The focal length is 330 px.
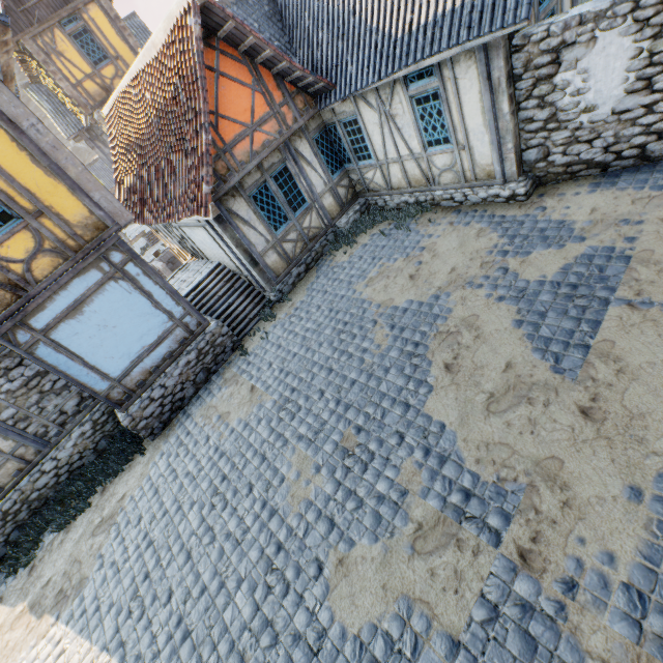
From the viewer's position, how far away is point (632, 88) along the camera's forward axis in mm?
5980

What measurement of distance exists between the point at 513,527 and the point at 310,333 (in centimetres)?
564

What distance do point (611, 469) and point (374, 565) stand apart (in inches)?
124

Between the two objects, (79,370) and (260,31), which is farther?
(260,31)

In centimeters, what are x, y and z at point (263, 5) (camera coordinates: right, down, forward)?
(-193, -928, 944)

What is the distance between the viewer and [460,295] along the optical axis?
22.3 ft

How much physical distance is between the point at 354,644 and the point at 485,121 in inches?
367

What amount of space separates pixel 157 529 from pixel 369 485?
4508 millimetres

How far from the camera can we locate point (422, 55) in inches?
257

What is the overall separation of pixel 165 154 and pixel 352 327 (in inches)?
261

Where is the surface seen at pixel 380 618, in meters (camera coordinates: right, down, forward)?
(0.59, 3.48, 4.01)

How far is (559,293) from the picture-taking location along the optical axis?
5.74 meters

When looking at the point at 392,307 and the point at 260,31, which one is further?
the point at 260,31

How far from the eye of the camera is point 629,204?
20.6 ft

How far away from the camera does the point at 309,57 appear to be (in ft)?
29.3

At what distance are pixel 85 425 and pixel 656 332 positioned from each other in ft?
39.7

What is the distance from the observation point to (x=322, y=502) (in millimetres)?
5301

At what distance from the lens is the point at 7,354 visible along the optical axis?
764 centimetres

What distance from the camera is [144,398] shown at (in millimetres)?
8148

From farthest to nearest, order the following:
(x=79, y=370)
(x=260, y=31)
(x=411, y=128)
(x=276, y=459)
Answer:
(x=260, y=31) > (x=411, y=128) > (x=79, y=370) > (x=276, y=459)

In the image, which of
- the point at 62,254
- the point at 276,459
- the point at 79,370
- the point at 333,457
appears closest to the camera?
the point at 333,457

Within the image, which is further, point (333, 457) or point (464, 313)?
point (464, 313)

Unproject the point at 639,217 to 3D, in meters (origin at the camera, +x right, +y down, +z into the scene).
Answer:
(5.57, -2.07, 5.99)
